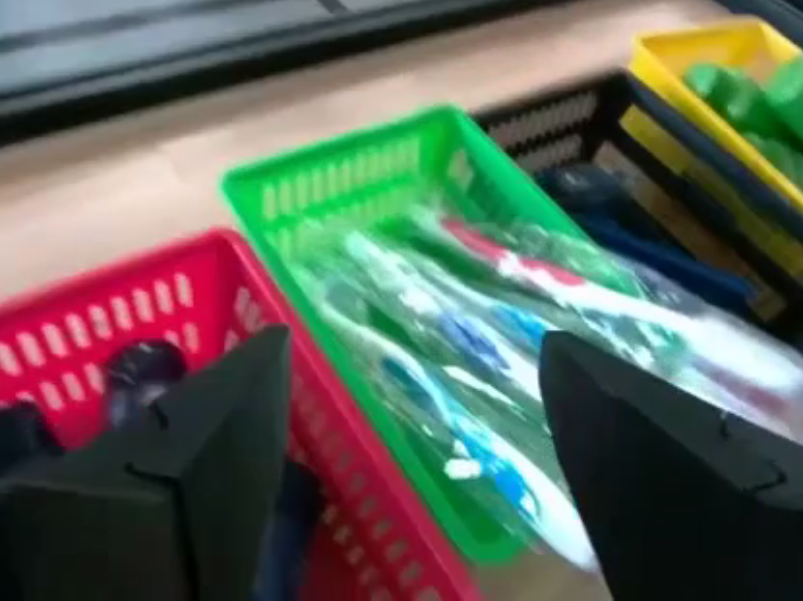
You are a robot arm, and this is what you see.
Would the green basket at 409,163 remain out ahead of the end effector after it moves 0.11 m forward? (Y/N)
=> Y
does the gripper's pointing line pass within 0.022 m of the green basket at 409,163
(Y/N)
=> Y
